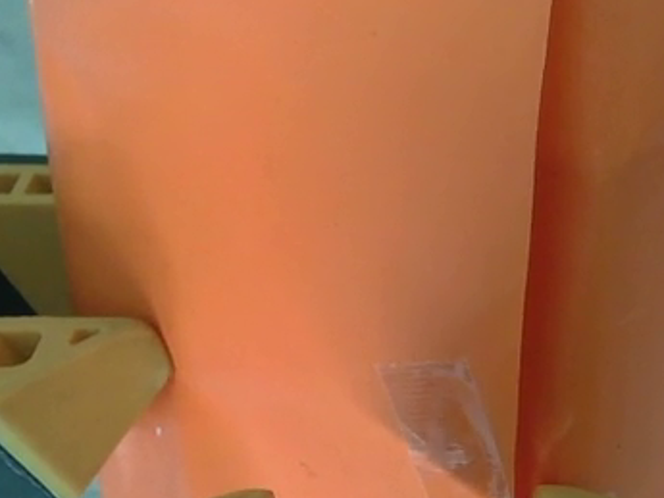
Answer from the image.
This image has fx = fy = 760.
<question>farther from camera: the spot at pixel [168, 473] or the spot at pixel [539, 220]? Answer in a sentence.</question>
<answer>The spot at pixel [168, 473] is the farther one.</answer>
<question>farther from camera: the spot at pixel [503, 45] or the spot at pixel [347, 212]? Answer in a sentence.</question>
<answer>The spot at pixel [347, 212] is the farther one.</answer>
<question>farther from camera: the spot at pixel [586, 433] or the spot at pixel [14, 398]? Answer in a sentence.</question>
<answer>The spot at pixel [14, 398] is the farther one.</answer>
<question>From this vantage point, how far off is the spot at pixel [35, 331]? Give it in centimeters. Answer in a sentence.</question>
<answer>That's 16.8 centimetres.</answer>
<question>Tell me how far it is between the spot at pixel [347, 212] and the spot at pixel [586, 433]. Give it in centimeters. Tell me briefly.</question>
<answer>Roughly 4.6 centimetres in a straight line.</answer>
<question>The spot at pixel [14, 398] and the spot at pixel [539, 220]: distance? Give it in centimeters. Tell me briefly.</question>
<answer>11.1 centimetres</answer>
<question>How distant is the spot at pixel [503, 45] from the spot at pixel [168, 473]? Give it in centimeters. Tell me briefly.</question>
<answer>Just about 14.4 centimetres.</answer>
